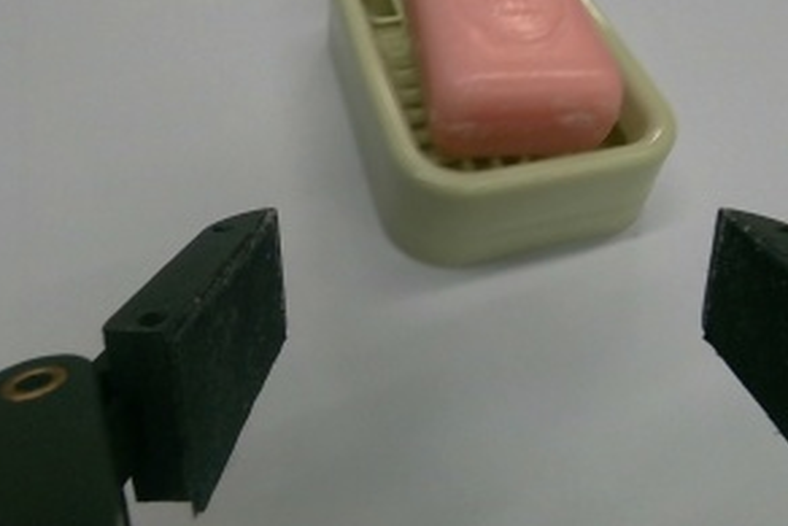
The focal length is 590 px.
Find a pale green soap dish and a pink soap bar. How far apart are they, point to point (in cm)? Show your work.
Pale green soap dish: at (468, 211), depth ≈ 15.3 cm
Pink soap bar: at (522, 76), depth ≈ 15.6 cm
Offset across the image ≈ 3.9 cm
Depth offset = 15.6 − 15.3 = 0.3 cm
Distance = √(offset across the image² + depth offset²) = √(3.9² + 0.3²) = 3.9 cm
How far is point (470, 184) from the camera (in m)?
0.148
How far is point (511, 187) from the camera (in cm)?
15.0
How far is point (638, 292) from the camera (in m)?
0.170
